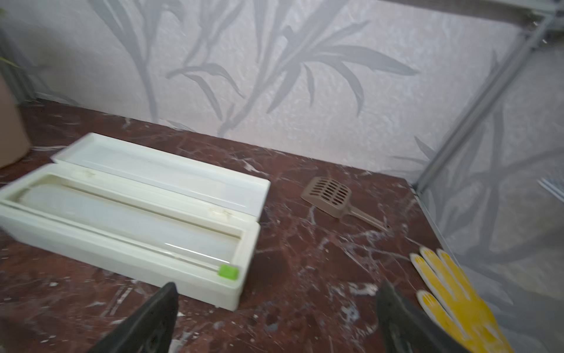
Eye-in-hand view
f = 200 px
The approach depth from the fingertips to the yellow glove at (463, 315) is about 12.4 centimeters.
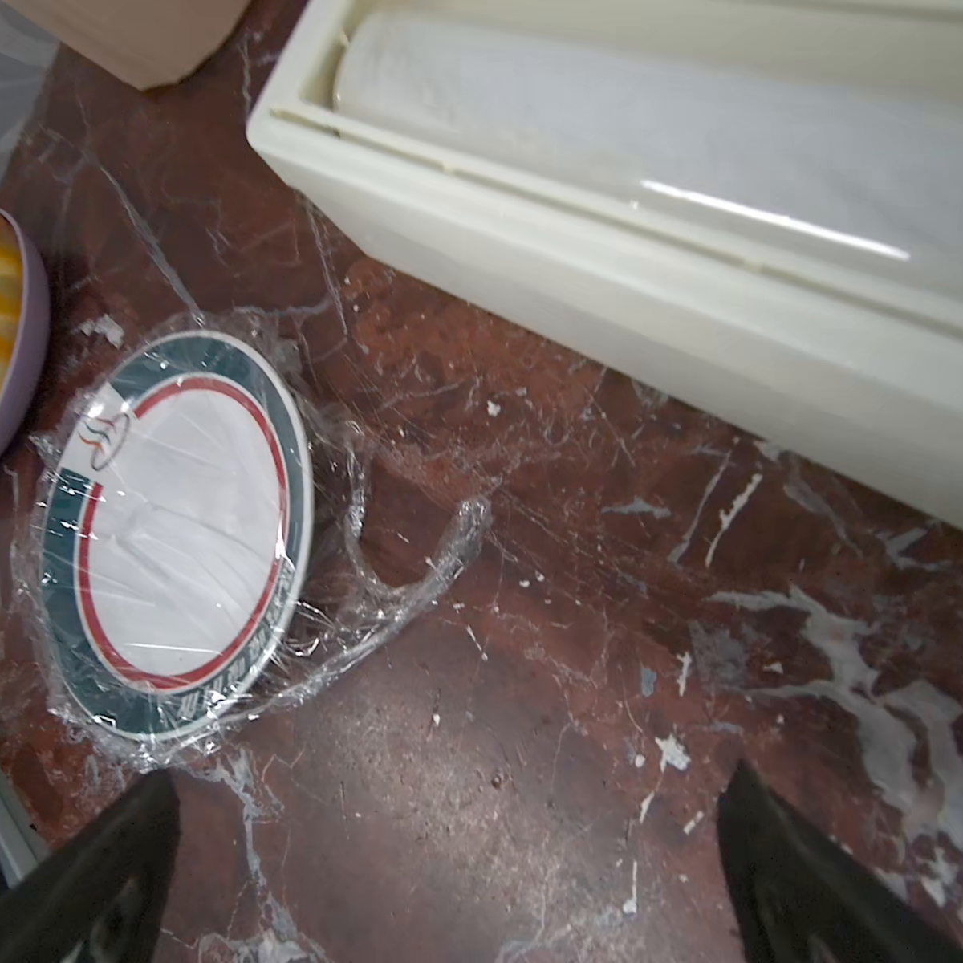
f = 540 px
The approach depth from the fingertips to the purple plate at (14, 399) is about 25.3 centimeters.
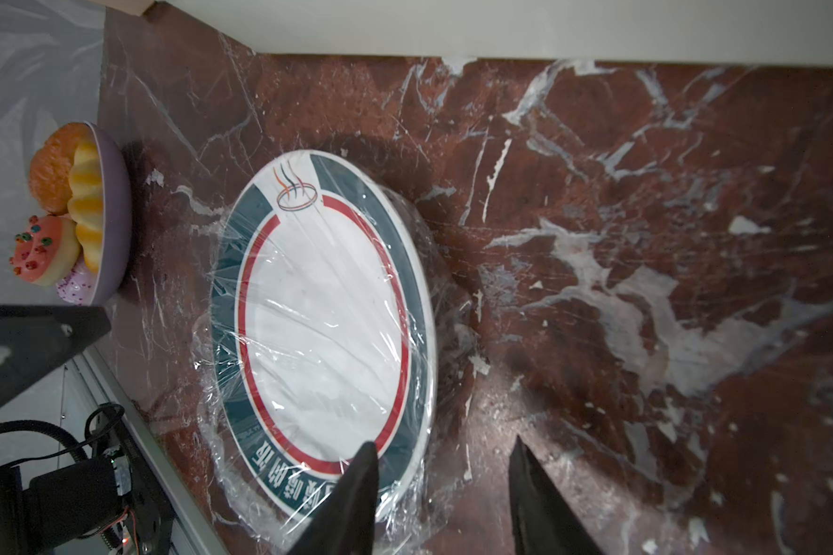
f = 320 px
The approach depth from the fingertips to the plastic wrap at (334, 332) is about 7.7 centimeters.
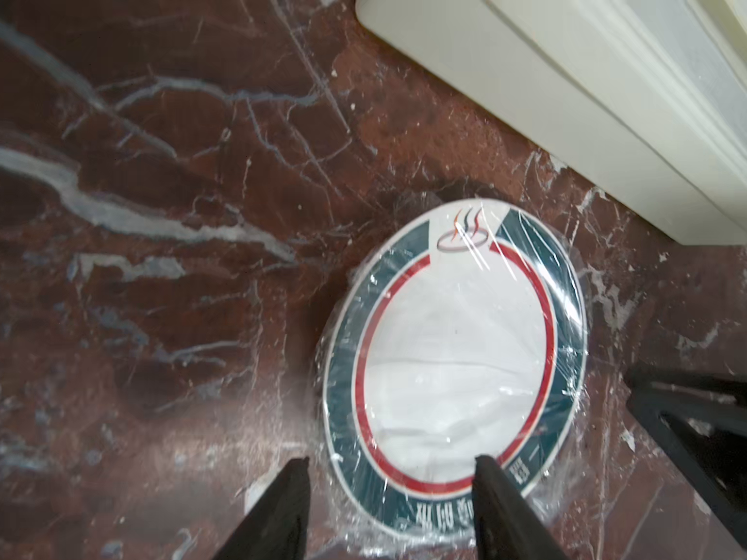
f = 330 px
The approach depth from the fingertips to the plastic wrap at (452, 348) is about 9.5 centimeters.
